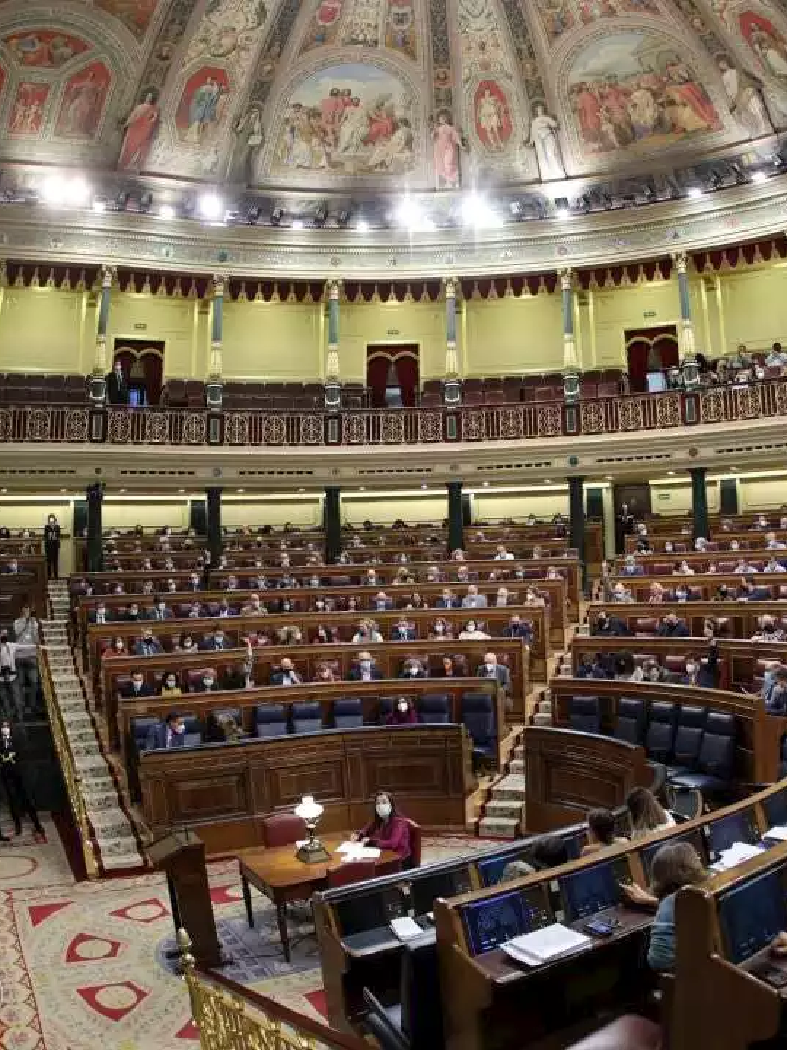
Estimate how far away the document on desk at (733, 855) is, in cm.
446.9
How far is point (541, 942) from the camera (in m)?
3.771
